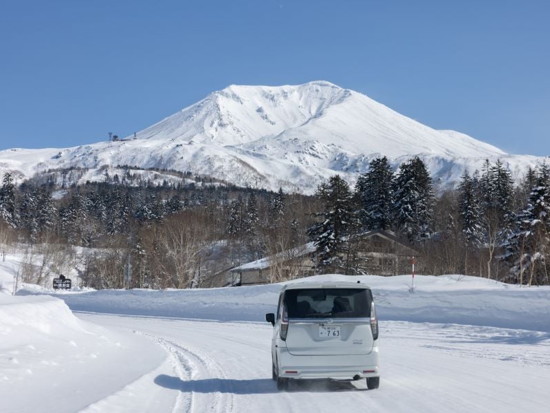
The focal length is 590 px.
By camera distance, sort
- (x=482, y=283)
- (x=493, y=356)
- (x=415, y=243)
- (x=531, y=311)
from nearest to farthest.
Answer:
(x=493, y=356) < (x=531, y=311) < (x=482, y=283) < (x=415, y=243)

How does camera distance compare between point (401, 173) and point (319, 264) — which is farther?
point (401, 173)

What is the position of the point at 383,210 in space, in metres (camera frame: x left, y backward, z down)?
(-13.65, -74.14, 0.57)

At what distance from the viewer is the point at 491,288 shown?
2375cm

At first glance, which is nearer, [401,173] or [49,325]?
[49,325]

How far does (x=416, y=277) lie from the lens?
3142 cm

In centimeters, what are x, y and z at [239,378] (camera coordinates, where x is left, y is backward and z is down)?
(67, -1122, 328)

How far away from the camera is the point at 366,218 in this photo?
74544mm

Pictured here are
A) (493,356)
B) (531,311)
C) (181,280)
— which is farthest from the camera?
(181,280)

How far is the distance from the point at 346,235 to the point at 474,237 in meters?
24.3

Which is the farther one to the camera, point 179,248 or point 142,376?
point 179,248

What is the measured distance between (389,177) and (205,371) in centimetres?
6889

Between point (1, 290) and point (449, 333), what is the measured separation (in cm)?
4239

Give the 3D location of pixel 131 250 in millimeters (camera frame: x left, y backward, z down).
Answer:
(17409, -71855, 5306)

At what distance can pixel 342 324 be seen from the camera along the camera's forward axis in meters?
9.49

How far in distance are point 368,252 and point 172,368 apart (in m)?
46.8

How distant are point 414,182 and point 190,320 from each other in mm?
49546

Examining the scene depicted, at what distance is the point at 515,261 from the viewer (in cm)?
4290

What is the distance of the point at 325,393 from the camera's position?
9.55m

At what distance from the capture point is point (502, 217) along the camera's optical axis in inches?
2862

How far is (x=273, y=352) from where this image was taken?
1038cm

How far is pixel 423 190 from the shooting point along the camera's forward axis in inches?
3093

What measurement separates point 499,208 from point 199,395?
74653 mm
